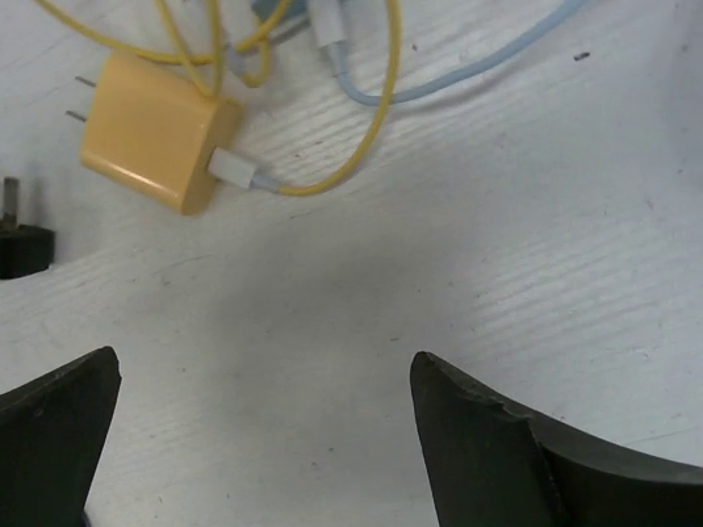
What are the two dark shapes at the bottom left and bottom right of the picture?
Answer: The gripper's fingers
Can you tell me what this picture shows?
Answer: A robot gripper's dark fingers hover over a scuffed white surface with a charger, some cables and a small black object near the edges.
Is the yellow charger at <157, 132> beyond where the jaws end up after a 20 cm advance along their pointing direction?
Answer: No
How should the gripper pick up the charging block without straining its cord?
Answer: Grip the block's body, not the cord.
does the gripper need to shift left to line up with the yellow charger at <157, 132>
Answer: Yes
